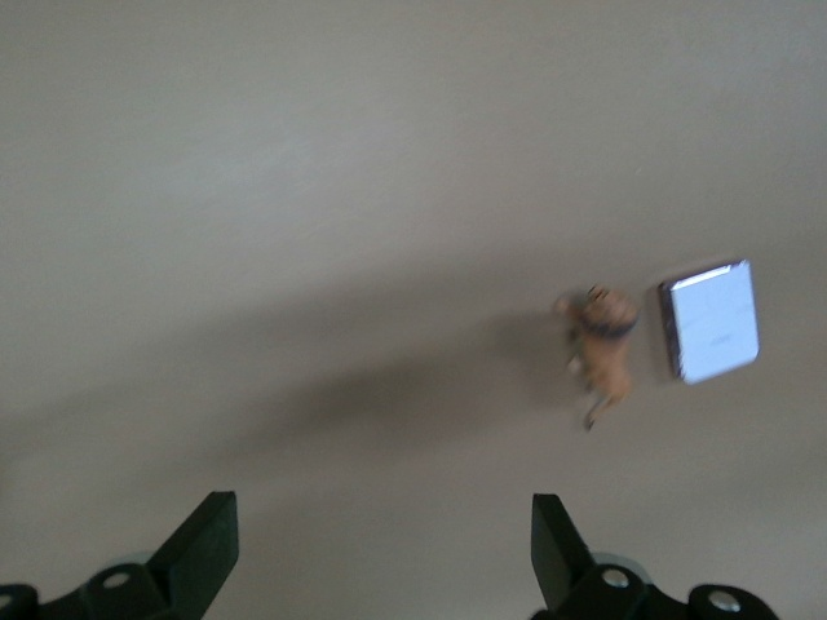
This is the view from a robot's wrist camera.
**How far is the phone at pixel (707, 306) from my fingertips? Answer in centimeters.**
about 35.4 centimeters

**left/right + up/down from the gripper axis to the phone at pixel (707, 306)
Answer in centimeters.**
24.8 centimeters right and 4.8 centimeters up

